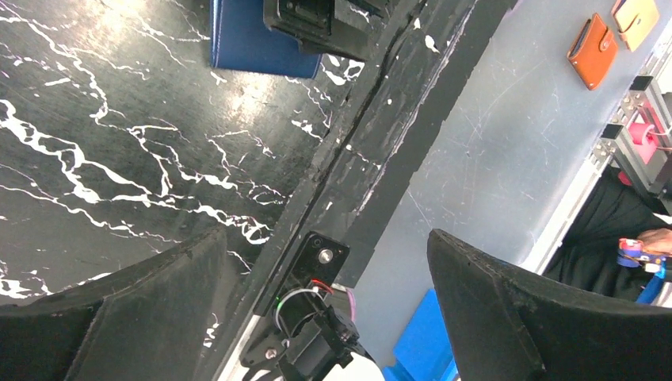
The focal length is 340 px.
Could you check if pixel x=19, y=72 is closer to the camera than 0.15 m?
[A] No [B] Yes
A
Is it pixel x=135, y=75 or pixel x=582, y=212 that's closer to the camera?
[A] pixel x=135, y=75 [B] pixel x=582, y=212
A
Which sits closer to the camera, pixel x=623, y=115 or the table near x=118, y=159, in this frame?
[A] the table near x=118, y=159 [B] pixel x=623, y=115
A
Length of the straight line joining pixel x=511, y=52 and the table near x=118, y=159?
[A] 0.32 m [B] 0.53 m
B
